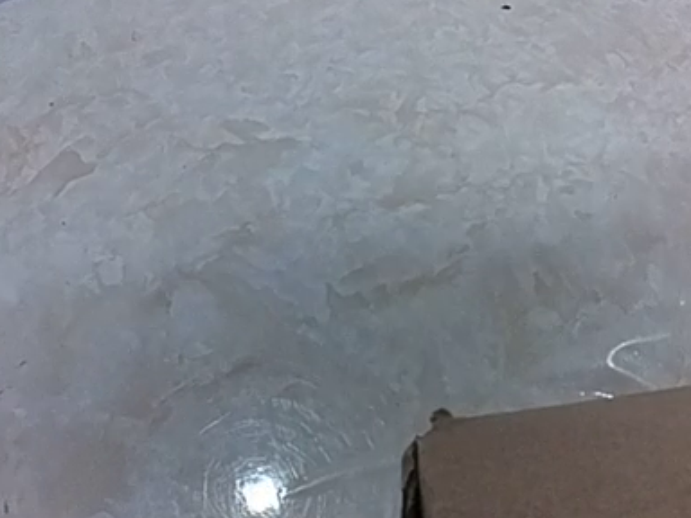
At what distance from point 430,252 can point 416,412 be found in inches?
3.42

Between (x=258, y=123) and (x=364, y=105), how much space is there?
65mm

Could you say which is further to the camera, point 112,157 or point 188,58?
point 188,58

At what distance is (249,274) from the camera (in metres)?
0.326

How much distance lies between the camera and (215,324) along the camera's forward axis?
31.2 centimetres

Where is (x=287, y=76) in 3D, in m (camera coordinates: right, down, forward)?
(-0.039, -0.115, 0.391)

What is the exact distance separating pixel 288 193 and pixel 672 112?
0.881 feet

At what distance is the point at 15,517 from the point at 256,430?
0.427 feet

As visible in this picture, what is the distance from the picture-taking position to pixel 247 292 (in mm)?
321

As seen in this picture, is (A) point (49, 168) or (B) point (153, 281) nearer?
(B) point (153, 281)

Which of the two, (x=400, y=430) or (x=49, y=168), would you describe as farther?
(x=49, y=168)

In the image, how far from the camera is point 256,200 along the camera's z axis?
346 mm

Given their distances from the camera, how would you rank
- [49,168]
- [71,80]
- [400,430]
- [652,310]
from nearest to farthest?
[400,430], [652,310], [49,168], [71,80]

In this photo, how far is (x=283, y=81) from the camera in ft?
1.271

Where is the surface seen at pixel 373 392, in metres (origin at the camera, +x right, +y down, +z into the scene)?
(0.013, 0.064, 0.298)

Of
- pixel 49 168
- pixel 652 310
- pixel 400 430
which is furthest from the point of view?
pixel 49 168

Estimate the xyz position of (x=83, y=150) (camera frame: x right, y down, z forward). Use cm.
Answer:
(-15.9, -6.6, 36.1)

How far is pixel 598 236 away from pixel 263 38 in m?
0.248

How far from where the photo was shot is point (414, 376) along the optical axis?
30.2 cm

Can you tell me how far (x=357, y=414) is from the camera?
293mm

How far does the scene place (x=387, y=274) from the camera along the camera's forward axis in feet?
1.074

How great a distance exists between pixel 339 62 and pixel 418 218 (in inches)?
4.96

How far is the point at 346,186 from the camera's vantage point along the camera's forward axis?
35.3 centimetres
